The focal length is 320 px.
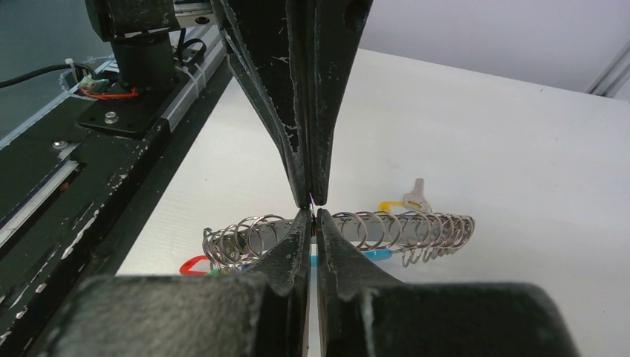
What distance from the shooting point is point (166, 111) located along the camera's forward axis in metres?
0.369

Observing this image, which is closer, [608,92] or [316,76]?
[316,76]

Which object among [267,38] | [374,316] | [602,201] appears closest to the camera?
[374,316]

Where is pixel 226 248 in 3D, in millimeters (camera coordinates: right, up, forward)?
(-45, -34, 156)

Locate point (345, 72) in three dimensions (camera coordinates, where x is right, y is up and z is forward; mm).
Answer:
(9, 35, 105)

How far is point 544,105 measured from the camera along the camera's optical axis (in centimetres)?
53.2

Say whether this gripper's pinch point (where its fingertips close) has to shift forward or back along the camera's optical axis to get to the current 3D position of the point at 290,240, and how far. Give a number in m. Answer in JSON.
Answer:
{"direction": "back", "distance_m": 0.045}

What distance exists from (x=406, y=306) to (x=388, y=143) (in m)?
0.381

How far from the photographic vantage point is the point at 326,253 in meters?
0.093

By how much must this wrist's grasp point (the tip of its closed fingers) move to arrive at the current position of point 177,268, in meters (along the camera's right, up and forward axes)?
(-0.109, -0.053, 0.102)

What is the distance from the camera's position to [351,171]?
0.357 metres

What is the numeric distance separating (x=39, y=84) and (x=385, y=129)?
42.5 centimetres

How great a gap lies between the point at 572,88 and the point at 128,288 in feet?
2.795

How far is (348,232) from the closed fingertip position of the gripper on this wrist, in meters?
0.021

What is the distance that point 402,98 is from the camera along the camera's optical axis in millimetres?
480

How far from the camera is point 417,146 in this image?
0.405 metres

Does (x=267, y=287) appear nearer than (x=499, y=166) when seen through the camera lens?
Yes

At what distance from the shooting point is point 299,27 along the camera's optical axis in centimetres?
9.5

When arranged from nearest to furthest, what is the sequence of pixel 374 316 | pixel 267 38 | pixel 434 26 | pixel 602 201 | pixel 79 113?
pixel 374 316
pixel 267 38
pixel 79 113
pixel 602 201
pixel 434 26

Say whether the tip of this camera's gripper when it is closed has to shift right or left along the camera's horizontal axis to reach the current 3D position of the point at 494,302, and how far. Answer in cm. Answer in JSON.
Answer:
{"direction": "right", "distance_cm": 2.0}

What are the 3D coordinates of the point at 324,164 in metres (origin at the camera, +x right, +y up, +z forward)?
(0.003, 0.006, 0.125)

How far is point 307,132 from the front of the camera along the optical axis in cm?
11.6

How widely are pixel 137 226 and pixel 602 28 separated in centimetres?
79.9

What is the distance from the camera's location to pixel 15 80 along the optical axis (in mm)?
359

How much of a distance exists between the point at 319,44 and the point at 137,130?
30.5 cm

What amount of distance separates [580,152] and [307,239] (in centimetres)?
51.1

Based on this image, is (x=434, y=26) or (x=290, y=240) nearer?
(x=290, y=240)
